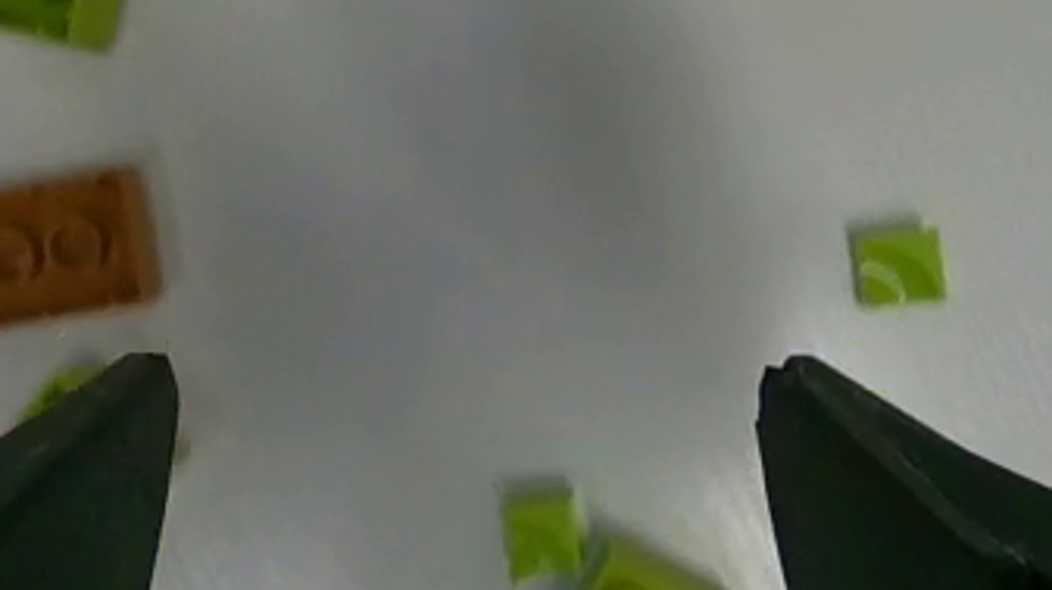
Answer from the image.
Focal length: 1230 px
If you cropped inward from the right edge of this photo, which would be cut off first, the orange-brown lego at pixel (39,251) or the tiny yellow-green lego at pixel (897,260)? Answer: The tiny yellow-green lego.
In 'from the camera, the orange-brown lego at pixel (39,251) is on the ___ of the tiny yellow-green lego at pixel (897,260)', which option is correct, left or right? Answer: Left.
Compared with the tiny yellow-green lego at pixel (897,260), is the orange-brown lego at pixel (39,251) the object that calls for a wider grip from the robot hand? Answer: Yes.
